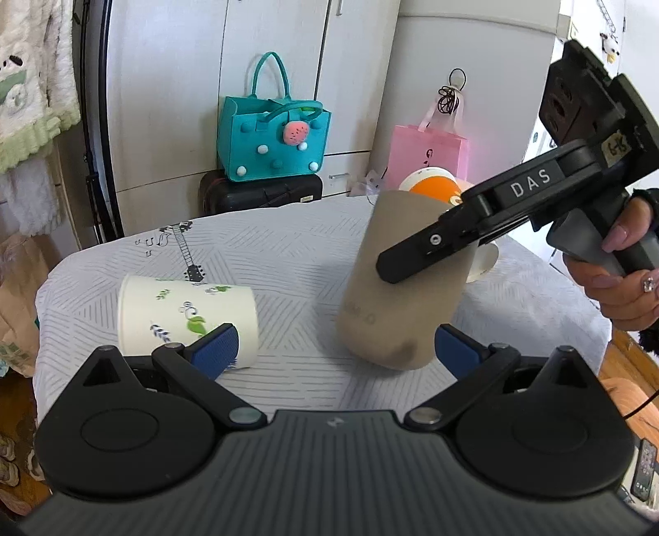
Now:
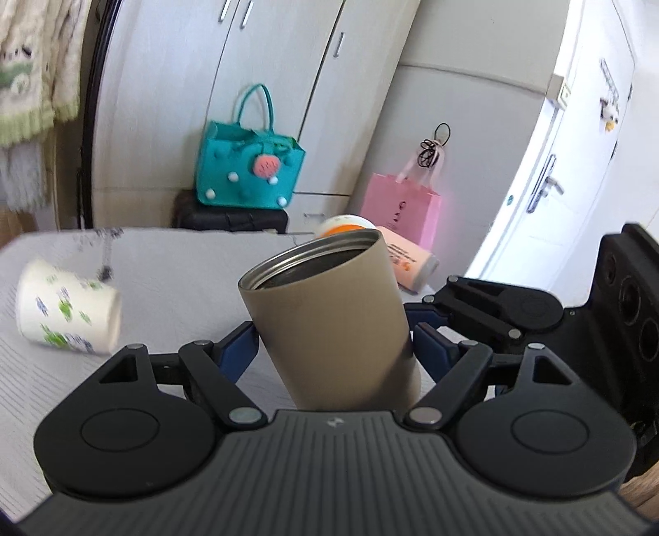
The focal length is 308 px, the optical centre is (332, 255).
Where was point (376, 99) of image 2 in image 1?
[383, 52]
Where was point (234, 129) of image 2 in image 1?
[253, 101]
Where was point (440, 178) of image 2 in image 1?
[463, 122]
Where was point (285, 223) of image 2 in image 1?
[320, 187]
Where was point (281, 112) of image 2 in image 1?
[295, 77]
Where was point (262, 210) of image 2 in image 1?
[295, 178]
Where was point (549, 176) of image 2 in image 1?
hidden
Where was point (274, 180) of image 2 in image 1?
[304, 146]
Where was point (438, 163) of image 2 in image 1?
[459, 108]
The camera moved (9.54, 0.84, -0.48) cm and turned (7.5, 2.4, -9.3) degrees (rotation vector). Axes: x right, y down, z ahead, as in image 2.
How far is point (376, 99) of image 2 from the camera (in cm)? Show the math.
Same point in image 1: (383, 52)
Lens distortion: too large to triangulate
Depth by eye ~ 111.8 cm
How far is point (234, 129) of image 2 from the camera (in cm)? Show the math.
Same point in image 1: (253, 101)
Lens distortion: too large to triangulate
Depth by eye ~ 80.4 cm
